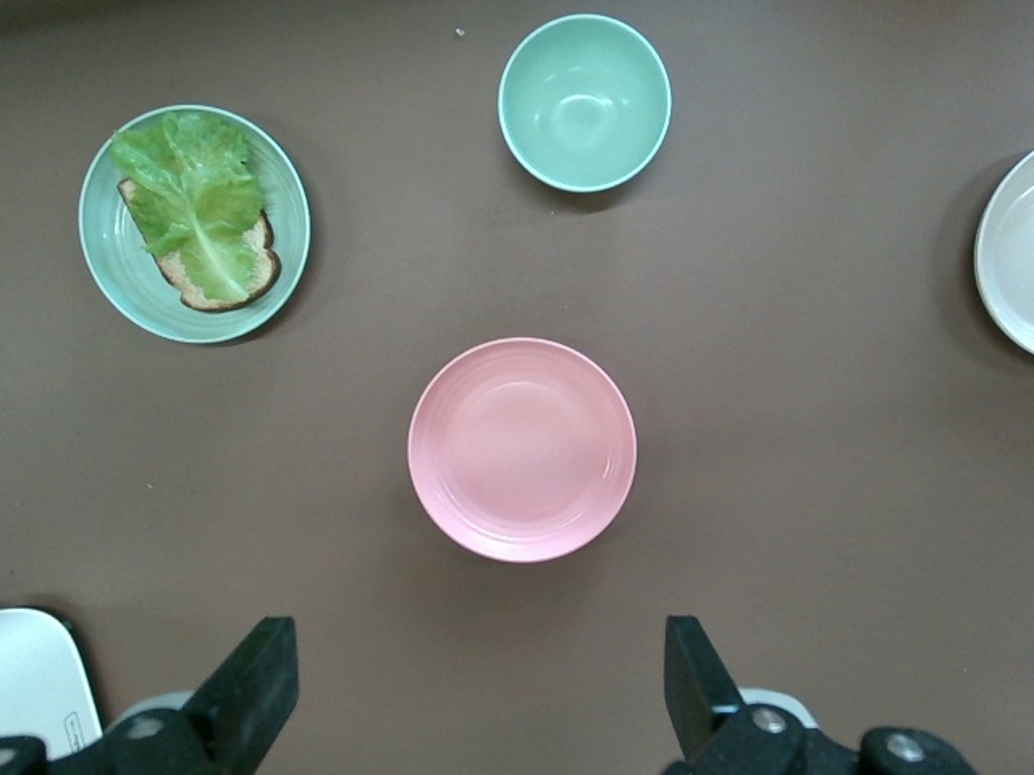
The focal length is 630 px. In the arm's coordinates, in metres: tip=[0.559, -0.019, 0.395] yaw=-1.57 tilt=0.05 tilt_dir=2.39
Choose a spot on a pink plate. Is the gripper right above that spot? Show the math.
Pink plate: at (522, 431)
Where the gripper would land: (525, 408)
Error right in the picture ≈ -0.003 m
Error up in the picture ≈ -0.021 m
Picture right, in the arm's axes = (cos(yaw), sin(yaw)) = (cos(-1.57), sin(-1.57)) = (0.001, -1.000)
Picture up, in the arm's axes = (-sin(yaw), cos(yaw)) = (1.000, 0.001)
Move = error right · picture right + error up · picture up = -0.003 · (0.001, -1.000) + (-0.021) · (1.000, 0.001) = (-0.021, 0.003) m
Goal = tip + move = (0.559, -0.019) + (-0.021, 0.003) = (0.538, -0.016) m
Length of the move = √((-0.021)² + 0.003²) = 0.021 m
Lined up (within 0.02 m)? 0.021 ≥ 0.02, so no
